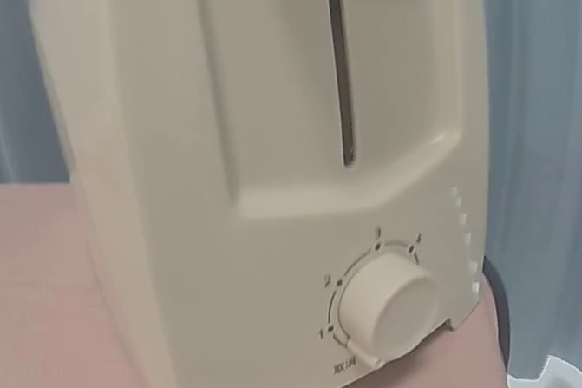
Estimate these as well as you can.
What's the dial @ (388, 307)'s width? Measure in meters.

0.03 meters

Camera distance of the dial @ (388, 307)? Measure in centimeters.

11 centimeters

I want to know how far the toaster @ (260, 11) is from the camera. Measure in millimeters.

93 millimeters

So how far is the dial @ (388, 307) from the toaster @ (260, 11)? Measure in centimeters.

8 centimeters

